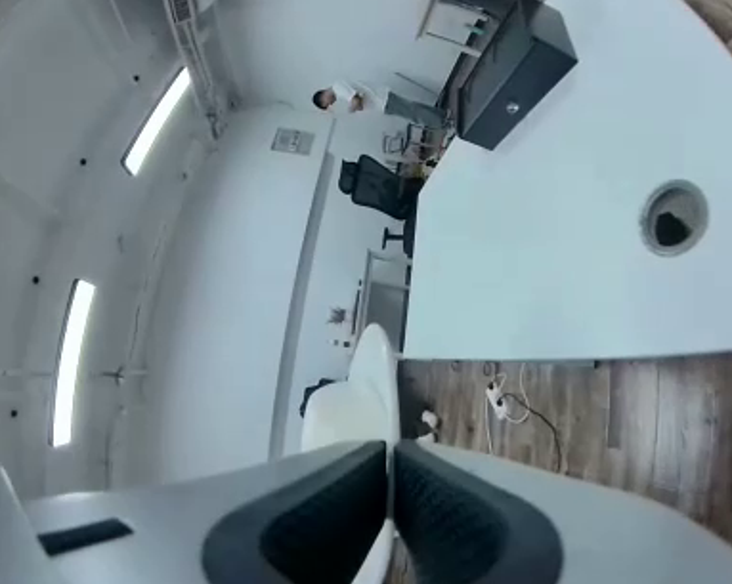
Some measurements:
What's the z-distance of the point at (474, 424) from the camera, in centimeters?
161 centimeters.
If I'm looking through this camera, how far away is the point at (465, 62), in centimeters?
272 centimeters.
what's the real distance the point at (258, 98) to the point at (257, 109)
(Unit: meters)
0.19 meters.
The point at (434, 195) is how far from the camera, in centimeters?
82 centimeters.
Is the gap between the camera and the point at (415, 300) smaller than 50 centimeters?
No.
